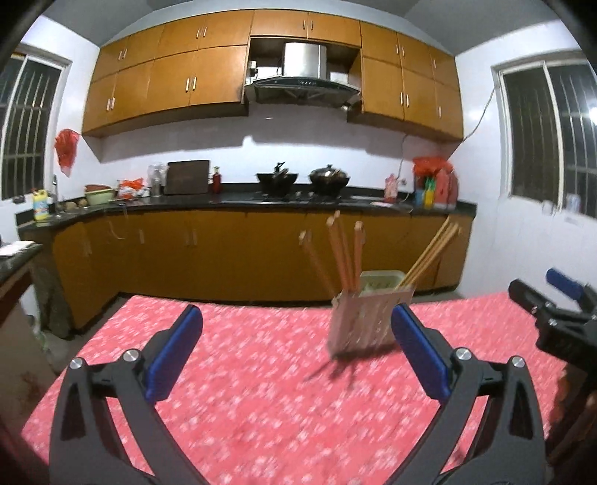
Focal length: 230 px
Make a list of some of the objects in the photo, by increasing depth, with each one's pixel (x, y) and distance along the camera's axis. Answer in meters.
wooden chopstick: [335, 243]; 0.273 m
wooden chopstick: [440, 244]; 0.303 m
stainless steel range hood: [303, 80]; 1.319 m
black pot with lid: [278, 183]; 1.568 m
black pot with lid: [329, 181]; 1.633 m
dark cutting board: [185, 177]; 1.770 m
red plastic bag: [424, 166]; 1.874 m

